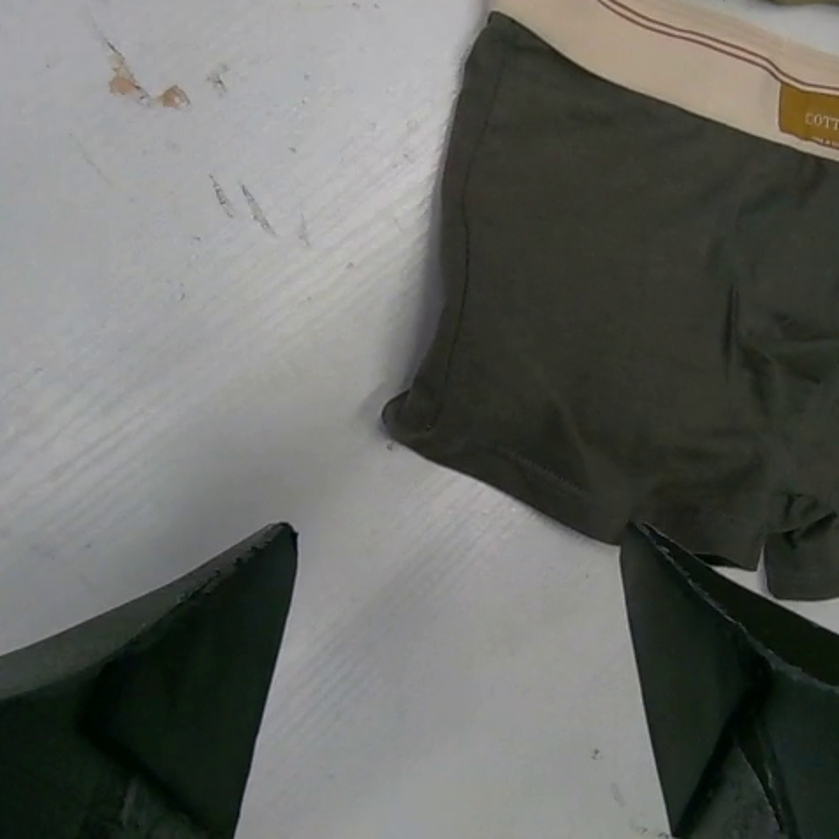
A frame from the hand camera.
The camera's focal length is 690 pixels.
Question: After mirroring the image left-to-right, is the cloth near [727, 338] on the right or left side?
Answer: Left

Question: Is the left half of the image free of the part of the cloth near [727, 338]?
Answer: Yes

